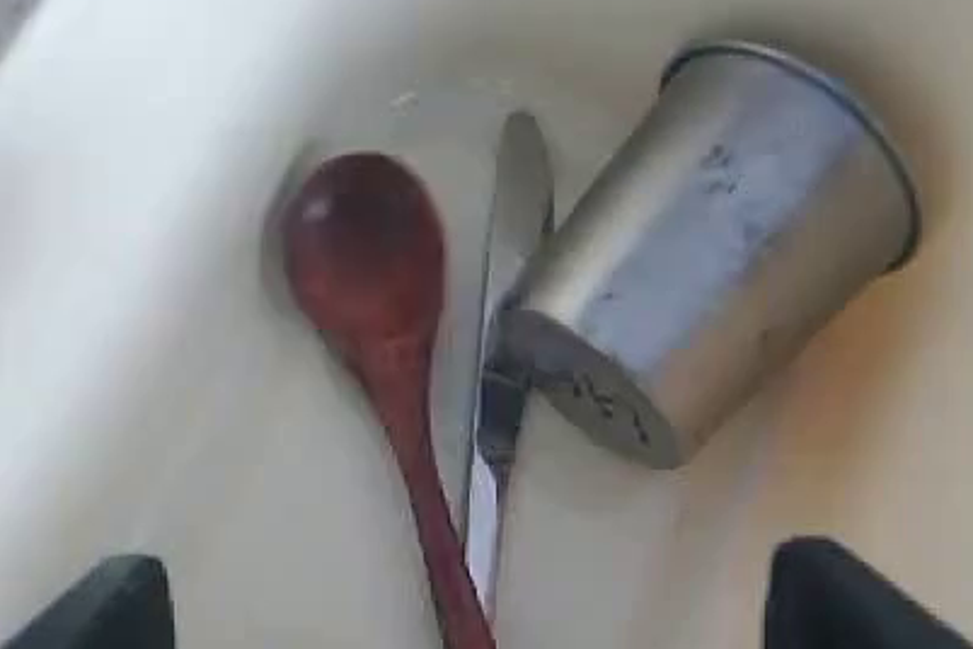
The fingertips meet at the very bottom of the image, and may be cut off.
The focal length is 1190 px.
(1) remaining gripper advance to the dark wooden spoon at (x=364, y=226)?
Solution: 0.193 meters
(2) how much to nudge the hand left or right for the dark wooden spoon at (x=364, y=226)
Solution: left: 0.022 meters
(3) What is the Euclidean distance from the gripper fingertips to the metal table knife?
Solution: 0.223 meters
